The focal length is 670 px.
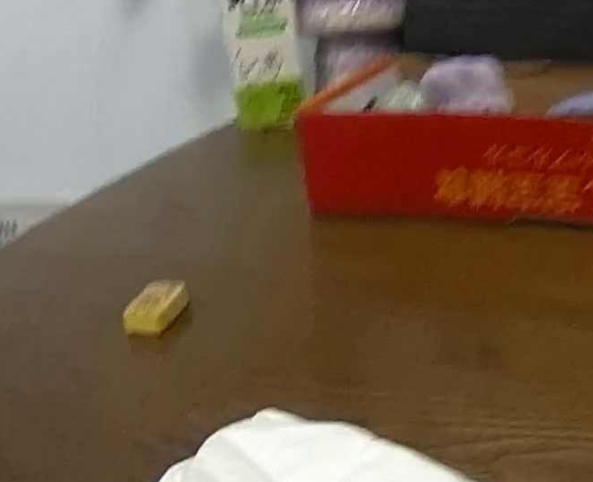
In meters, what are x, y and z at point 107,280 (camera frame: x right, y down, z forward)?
(-0.115, 0.021, 0.398)

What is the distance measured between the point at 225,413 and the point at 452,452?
0.300 feet

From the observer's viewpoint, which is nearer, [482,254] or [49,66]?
[482,254]

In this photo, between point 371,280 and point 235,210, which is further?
point 235,210

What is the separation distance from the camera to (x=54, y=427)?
26.5cm

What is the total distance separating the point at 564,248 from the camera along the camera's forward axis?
0.356 m

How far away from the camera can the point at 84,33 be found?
98.2cm

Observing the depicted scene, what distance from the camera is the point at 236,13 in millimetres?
662

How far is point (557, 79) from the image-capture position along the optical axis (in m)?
0.549

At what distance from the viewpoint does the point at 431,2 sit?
62.3 centimetres

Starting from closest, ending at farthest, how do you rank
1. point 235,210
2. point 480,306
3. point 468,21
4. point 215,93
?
point 480,306
point 235,210
point 468,21
point 215,93

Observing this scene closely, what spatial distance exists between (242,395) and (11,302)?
20.3 centimetres

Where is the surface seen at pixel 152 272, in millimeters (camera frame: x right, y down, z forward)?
(-86, 18, 397)

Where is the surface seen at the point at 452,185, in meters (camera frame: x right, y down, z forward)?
(0.092, -0.035, 0.396)

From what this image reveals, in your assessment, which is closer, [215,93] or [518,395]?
[518,395]

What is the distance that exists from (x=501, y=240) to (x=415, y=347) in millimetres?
121

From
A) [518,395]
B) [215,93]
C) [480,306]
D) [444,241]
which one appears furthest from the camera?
[215,93]

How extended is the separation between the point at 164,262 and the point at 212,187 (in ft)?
0.451

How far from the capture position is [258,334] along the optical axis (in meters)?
0.311

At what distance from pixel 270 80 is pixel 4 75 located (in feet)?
2.140

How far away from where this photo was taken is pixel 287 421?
0.749 feet

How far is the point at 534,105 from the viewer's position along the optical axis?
0.566 metres

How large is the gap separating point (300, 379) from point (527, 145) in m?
0.196
